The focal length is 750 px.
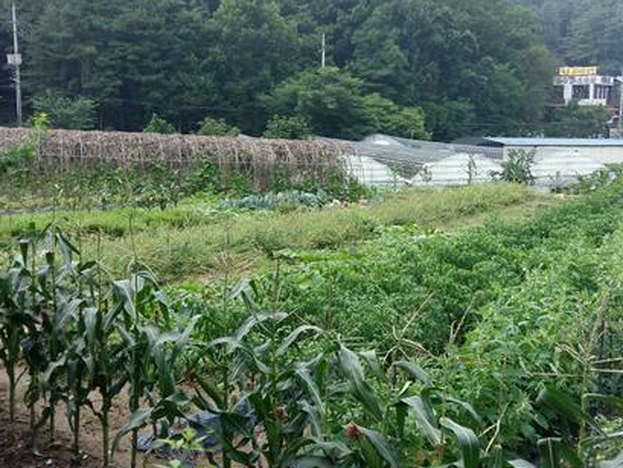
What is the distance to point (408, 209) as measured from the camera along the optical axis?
1487cm

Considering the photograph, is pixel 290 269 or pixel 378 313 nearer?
pixel 378 313

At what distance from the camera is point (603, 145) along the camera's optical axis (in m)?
37.9

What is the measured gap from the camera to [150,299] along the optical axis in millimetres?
3732

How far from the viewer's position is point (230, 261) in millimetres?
9102

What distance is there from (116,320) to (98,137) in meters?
14.9

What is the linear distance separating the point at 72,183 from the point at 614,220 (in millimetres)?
11154

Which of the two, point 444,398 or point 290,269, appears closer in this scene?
point 444,398

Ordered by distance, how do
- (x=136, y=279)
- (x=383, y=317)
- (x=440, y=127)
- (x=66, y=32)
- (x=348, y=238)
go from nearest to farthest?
(x=136, y=279)
(x=383, y=317)
(x=348, y=238)
(x=66, y=32)
(x=440, y=127)

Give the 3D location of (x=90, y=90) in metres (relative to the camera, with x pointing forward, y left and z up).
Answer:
(38.20, 11.46, 7.43)

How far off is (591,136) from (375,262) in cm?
5308

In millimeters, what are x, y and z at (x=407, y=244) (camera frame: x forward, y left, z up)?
(8696, -1108, -122)

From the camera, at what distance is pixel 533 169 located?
2724 cm

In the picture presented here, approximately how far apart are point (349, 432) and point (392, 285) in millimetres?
3730

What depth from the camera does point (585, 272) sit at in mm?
6815

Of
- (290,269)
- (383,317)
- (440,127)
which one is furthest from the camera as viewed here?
(440,127)

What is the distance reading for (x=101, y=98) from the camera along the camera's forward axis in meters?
38.3

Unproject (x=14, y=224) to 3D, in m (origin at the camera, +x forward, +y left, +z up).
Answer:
(11.10, 4.48, 0.14)

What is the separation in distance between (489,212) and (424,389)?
1470 cm

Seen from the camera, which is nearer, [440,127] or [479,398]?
[479,398]

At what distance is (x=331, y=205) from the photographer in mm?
17491

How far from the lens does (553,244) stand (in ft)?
30.4

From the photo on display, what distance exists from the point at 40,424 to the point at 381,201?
14.2 meters
